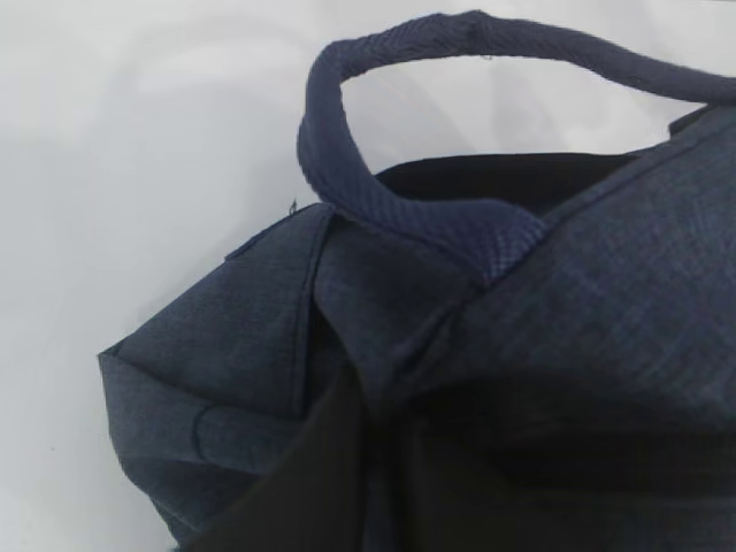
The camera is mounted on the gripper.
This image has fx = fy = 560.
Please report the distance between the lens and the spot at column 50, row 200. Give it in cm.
27.0
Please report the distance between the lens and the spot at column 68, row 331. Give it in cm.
25.0
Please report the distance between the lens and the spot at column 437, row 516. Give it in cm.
6.7
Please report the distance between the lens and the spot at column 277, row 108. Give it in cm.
33.4
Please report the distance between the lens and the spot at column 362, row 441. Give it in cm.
8.9
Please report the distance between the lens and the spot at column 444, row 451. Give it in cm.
8.3
